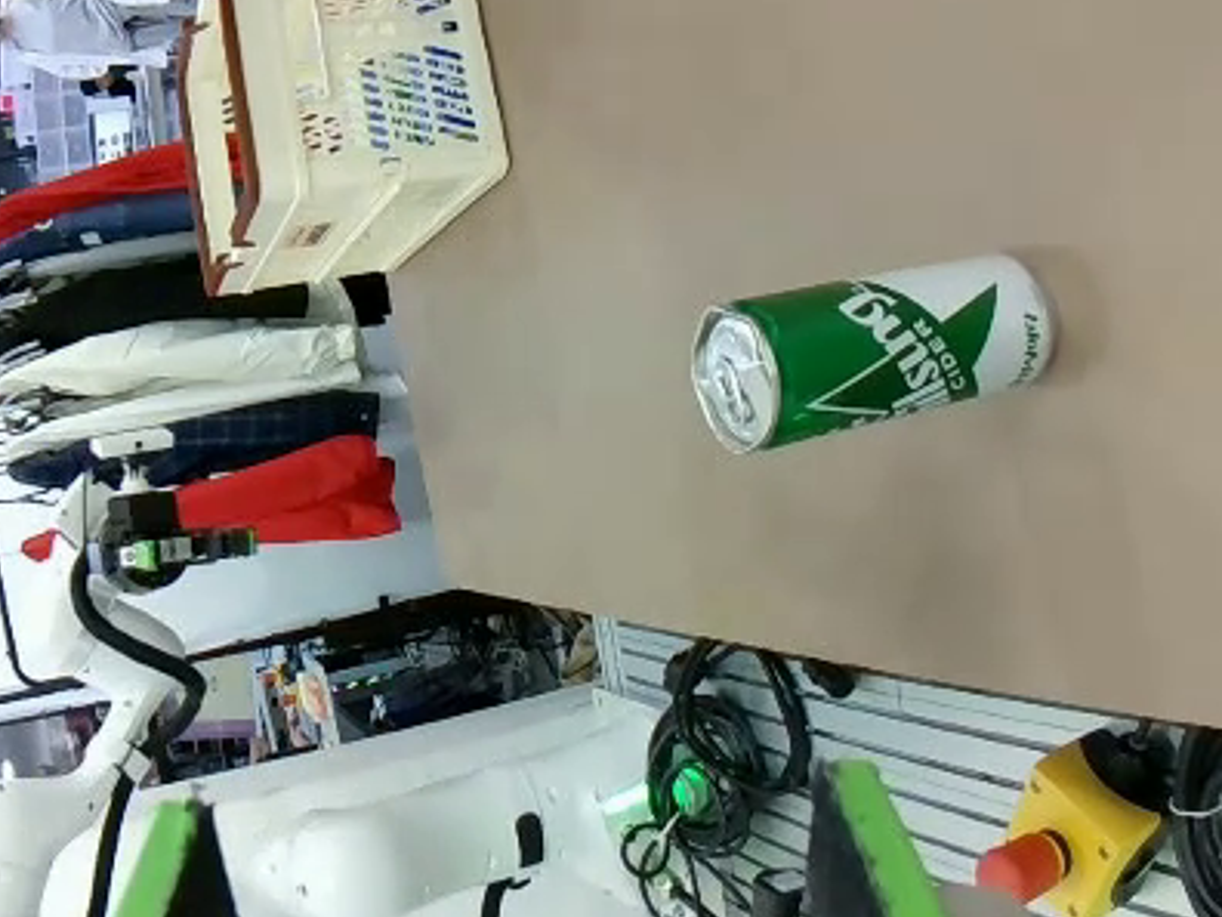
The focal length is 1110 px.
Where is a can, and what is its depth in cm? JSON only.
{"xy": [794, 365], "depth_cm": 34.5}
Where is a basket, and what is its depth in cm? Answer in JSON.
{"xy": [334, 47], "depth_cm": 79.9}
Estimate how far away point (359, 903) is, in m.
0.920
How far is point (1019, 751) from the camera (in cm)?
63.2
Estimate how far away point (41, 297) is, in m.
2.015
